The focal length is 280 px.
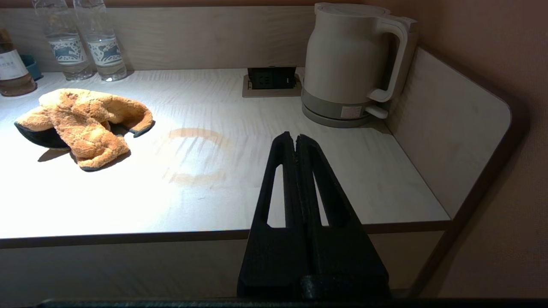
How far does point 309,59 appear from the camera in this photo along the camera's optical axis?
48.8 centimetres

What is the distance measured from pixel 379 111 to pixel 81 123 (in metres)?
0.471

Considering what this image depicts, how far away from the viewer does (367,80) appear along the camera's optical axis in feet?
1.483

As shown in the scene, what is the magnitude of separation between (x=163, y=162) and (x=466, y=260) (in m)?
0.440

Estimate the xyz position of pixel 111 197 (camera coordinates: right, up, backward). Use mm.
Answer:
(-221, -58, -372)

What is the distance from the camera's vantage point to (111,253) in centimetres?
34.1

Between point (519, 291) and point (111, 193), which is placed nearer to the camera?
point (519, 291)

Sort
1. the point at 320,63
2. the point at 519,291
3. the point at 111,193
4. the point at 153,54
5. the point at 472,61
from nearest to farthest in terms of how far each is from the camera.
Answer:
the point at 519,291, the point at 472,61, the point at 111,193, the point at 320,63, the point at 153,54

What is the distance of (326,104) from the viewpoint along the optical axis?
1.590 ft

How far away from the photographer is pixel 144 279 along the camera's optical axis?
0.375 meters

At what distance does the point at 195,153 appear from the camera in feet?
1.472

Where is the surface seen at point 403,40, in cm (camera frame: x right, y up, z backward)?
(17.7, 15.9, -38.1)

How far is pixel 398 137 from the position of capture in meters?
0.467

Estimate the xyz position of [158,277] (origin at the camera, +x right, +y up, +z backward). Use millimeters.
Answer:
(-159, -167, -374)

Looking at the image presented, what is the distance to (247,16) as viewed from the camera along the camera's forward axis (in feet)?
2.168

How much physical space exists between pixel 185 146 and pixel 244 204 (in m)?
0.169

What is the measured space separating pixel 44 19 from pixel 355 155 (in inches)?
28.15

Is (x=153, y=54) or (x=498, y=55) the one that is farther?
(x=153, y=54)

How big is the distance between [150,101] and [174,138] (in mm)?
168

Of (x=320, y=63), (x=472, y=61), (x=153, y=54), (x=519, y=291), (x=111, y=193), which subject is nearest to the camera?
(x=519, y=291)

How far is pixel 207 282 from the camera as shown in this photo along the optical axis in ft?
1.267

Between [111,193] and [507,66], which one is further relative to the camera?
[111,193]

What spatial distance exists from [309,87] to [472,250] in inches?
13.50
